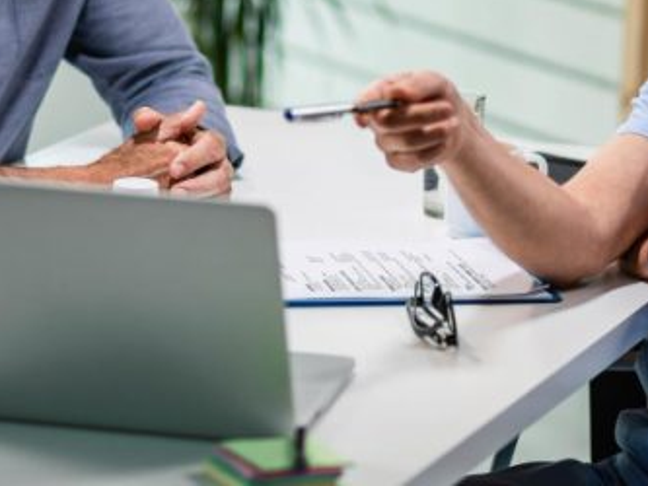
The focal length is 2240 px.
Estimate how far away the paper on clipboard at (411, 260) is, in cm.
216.0
